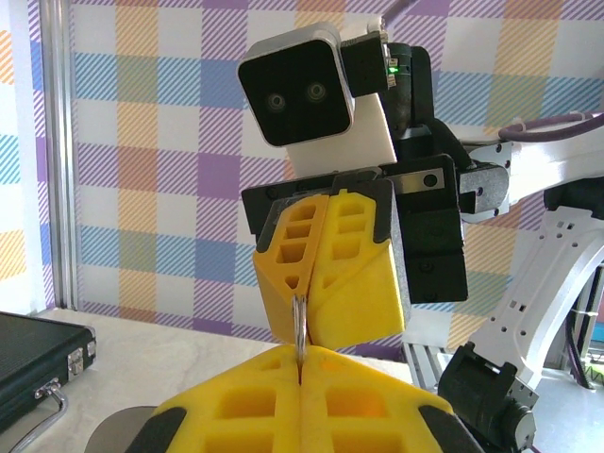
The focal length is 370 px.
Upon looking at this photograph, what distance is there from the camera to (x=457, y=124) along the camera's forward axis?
65.2 cm

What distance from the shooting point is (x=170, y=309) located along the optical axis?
0.807 metres

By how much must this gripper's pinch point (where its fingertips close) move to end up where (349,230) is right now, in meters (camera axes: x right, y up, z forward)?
(0.018, 0.034, 0.039)

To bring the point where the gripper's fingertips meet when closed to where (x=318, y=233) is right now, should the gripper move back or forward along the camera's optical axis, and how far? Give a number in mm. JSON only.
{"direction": "forward", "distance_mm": 39}

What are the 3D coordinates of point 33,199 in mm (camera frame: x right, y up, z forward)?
(-522, 56, 728)

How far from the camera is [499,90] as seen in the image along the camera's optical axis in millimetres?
633

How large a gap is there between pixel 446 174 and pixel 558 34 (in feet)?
2.102

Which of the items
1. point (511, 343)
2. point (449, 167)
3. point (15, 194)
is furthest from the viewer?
point (15, 194)

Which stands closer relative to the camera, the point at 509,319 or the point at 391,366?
the point at 509,319

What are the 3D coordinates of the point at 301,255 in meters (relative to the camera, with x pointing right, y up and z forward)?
(0.002, -0.010, 0.130)

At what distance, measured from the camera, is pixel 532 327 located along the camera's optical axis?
376mm

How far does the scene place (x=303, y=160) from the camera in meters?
0.185

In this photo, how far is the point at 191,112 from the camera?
0.722 metres

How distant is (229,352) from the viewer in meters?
0.649

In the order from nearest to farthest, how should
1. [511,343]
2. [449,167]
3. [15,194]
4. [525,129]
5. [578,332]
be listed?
[449,167]
[525,129]
[511,343]
[578,332]
[15,194]

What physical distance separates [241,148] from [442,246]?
601 millimetres

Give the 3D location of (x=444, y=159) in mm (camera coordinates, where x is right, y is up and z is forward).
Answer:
(67, 31, 167)

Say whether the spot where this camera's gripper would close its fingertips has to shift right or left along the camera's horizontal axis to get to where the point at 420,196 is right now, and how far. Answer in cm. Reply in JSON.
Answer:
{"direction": "right", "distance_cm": 5.6}

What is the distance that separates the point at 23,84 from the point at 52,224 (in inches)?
10.82

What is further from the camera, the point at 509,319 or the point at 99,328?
the point at 99,328

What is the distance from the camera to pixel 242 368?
78 millimetres

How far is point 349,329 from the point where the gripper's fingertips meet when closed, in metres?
0.023

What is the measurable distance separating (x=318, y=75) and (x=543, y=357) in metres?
0.386

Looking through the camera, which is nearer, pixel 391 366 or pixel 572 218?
pixel 572 218

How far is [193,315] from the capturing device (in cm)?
80.1

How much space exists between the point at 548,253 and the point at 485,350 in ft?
0.411

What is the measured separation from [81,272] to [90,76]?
0.416m
